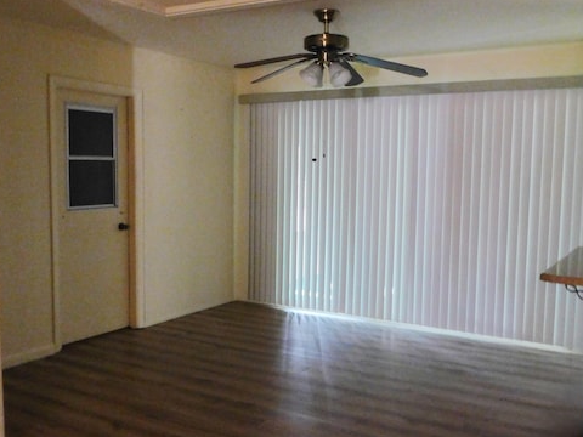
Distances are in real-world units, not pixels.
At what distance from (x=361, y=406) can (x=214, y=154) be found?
3230 millimetres

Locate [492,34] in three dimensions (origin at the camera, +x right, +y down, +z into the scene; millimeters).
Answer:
(1462, -1339, 4556)

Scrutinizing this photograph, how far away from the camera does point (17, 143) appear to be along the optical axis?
14.1 ft

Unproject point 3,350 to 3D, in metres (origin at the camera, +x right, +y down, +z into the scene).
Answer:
(-1.98, 0.91, 4.23)

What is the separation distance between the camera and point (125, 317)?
5.38 m

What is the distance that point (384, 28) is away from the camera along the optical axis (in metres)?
4.36

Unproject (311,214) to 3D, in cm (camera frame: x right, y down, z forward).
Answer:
(19, -4, 603)

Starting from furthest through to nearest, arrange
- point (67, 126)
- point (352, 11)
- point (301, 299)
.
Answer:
1. point (301, 299)
2. point (67, 126)
3. point (352, 11)

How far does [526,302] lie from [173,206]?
3.15 metres

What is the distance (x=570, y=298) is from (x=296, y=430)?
2.66 metres

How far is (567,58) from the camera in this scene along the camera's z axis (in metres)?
4.82

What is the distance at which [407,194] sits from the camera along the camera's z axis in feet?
18.1

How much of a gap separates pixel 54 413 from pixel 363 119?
3565 millimetres

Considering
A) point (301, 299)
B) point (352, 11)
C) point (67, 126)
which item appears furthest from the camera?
point (301, 299)

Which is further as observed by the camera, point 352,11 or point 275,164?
point 275,164

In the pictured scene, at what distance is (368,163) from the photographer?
5677 millimetres

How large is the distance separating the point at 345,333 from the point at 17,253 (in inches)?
107

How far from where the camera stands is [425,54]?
5.30 metres

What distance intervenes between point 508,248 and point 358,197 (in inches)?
54.8

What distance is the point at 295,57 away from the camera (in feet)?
12.9

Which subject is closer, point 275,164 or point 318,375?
point 318,375

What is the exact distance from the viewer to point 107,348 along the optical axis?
4766mm

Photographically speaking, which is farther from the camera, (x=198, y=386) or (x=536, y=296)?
(x=536, y=296)
